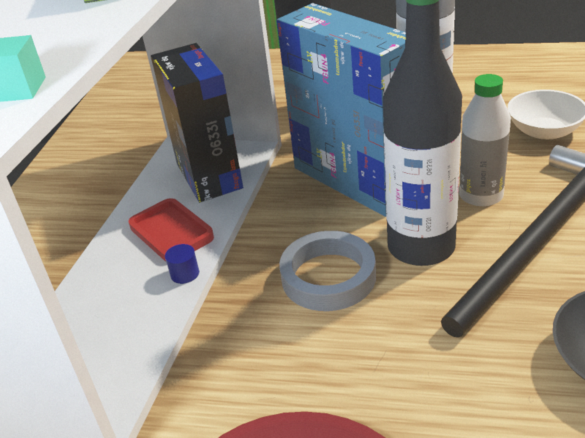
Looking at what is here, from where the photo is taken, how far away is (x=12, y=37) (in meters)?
0.504

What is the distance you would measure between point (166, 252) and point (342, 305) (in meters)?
0.199

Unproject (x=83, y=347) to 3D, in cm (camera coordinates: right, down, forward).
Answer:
(-20.9, 12.8, 72.5)

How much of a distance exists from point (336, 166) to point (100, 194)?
12.58 inches

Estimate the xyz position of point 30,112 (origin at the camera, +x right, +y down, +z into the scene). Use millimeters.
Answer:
(-175, -72, 484)

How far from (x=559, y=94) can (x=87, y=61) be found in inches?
26.77

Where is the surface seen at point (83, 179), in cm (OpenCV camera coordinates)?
(-28.6, -5.4, 99.3)

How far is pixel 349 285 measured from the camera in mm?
738

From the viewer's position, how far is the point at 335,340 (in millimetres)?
714

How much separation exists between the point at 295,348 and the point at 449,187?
8.81 inches

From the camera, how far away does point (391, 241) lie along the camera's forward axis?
0.793 m

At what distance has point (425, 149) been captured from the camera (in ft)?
2.276

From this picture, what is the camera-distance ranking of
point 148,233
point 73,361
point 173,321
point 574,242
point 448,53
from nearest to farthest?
point 73,361, point 173,321, point 574,242, point 148,233, point 448,53

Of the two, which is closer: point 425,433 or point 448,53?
point 425,433

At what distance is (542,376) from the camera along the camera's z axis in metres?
0.654

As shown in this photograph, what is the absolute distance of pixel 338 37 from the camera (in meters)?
0.776

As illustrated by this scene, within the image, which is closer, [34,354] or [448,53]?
[34,354]

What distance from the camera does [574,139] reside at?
94.6cm

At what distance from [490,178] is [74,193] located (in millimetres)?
537

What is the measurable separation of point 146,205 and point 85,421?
373 millimetres

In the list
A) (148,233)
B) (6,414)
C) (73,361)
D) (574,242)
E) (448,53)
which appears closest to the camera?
(73,361)

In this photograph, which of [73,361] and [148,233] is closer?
[73,361]

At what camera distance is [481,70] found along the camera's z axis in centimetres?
112.2
